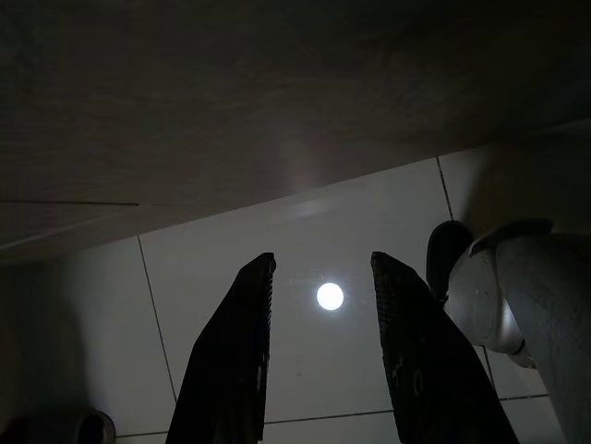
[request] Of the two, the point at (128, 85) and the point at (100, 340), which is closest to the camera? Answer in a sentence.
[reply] Looking at the point at (128, 85) and the point at (100, 340), what sits nearer the lens is the point at (128, 85).
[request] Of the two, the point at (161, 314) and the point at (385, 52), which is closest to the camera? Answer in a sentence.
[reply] Looking at the point at (161, 314) and the point at (385, 52), what sits nearer the lens is the point at (385, 52).
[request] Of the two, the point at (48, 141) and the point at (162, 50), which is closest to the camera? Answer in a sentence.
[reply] Looking at the point at (48, 141) and the point at (162, 50), what sits nearer the lens is the point at (162, 50).
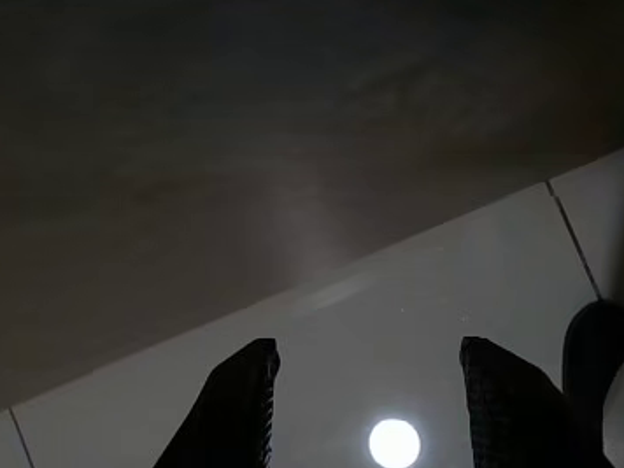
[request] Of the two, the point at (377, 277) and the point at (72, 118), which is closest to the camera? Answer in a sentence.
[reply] Looking at the point at (377, 277) and the point at (72, 118), what sits nearer the lens is the point at (72, 118).
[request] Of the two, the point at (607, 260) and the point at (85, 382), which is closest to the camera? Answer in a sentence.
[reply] Looking at the point at (607, 260) and the point at (85, 382), what sits nearer the lens is the point at (607, 260).
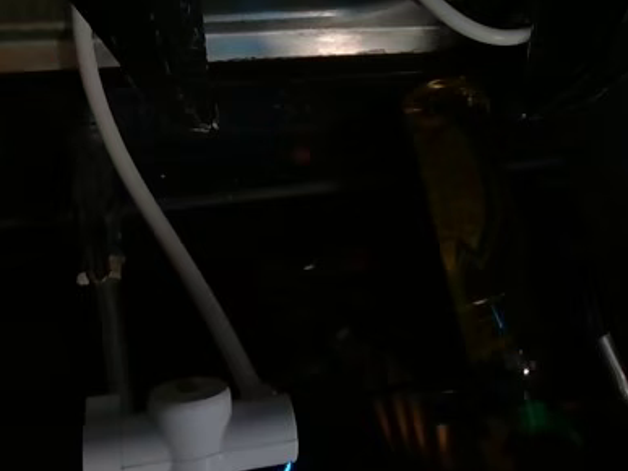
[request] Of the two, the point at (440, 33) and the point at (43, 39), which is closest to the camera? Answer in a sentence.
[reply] Looking at the point at (440, 33) and the point at (43, 39), what sits nearer the lens is the point at (43, 39).
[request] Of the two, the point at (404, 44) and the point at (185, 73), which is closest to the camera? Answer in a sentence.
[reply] Looking at the point at (404, 44) and the point at (185, 73), what sits nearer the lens is the point at (185, 73).
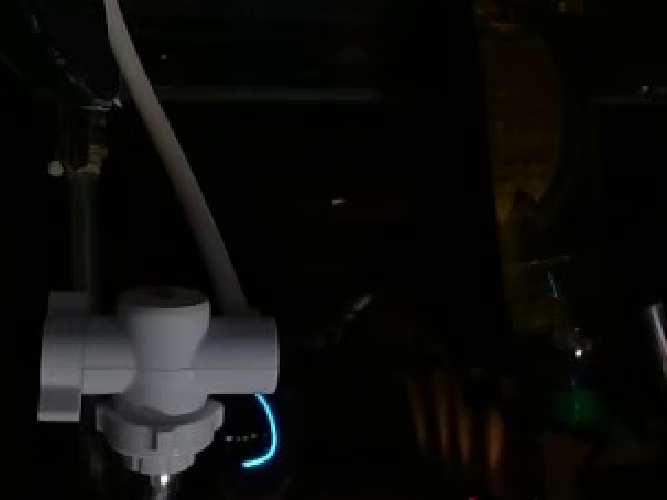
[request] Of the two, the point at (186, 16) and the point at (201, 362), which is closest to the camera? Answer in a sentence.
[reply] Looking at the point at (186, 16) and the point at (201, 362), what sits nearer the lens is the point at (201, 362).
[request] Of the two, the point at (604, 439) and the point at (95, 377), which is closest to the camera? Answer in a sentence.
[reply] Looking at the point at (604, 439) and the point at (95, 377), what sits nearer the lens is the point at (95, 377).
